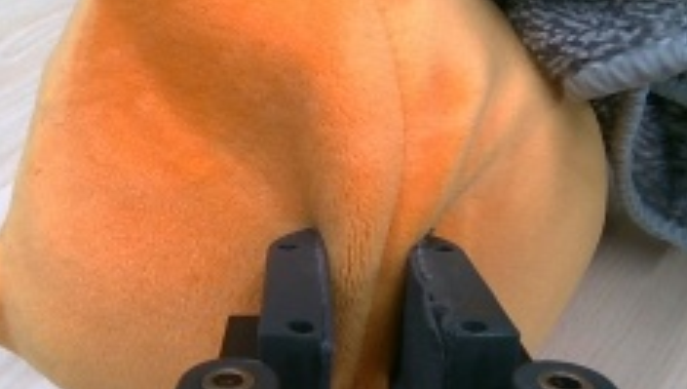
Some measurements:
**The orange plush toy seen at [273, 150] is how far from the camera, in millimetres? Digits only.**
100

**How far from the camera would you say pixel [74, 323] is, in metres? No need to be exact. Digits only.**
0.11

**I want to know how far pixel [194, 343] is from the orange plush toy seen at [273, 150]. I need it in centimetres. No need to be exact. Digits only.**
3

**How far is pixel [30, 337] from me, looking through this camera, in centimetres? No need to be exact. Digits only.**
11

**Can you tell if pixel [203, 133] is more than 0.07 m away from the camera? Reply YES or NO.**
YES

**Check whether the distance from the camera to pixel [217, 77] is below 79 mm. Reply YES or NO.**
NO

